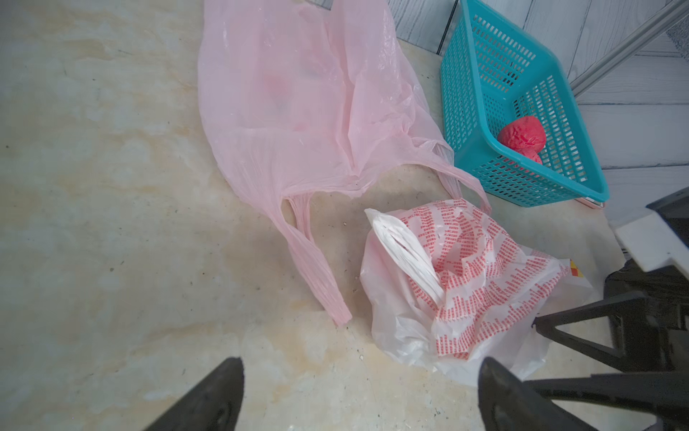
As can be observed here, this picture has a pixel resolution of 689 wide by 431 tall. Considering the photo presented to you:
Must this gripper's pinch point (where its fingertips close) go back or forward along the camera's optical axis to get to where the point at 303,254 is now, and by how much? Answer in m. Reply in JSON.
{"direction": "forward", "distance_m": 0.106}

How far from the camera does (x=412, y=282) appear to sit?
0.20m

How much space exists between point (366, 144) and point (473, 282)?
0.21m

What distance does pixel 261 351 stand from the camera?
0.22 metres

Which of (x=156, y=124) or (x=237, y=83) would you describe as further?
(x=237, y=83)

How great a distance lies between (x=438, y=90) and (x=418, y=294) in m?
0.43

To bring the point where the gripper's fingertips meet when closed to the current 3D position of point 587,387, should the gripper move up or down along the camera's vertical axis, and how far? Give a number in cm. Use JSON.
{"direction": "down", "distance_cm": 3.6}

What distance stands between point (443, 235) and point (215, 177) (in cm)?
23.3

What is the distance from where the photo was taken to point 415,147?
363 mm

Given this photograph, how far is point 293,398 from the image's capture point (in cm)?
21.3

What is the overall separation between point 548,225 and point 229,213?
0.55 metres

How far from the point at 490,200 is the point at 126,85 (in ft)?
1.67

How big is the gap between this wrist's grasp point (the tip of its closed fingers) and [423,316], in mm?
113

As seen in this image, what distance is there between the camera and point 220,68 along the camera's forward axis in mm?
281

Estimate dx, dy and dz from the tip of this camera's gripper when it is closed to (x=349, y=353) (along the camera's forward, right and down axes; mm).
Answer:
(149, -2, 71)

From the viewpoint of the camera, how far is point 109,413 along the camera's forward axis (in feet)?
0.55

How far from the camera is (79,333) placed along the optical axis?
17.7cm

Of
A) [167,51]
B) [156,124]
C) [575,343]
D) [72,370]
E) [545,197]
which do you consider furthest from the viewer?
[545,197]

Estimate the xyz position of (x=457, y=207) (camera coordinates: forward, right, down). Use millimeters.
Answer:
(226, 100, -16)

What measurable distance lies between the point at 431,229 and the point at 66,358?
0.29 meters

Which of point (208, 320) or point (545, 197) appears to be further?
point (545, 197)

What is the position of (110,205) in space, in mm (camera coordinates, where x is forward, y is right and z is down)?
(210, -210, -17)

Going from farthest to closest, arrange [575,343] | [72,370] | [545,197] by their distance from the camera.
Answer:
[545,197]
[575,343]
[72,370]

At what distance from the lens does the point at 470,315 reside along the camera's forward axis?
191 millimetres

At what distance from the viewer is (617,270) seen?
1.653 feet

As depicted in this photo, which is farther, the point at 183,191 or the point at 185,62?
the point at 185,62

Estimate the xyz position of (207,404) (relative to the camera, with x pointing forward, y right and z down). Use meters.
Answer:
(0.071, -0.043, 0.050)
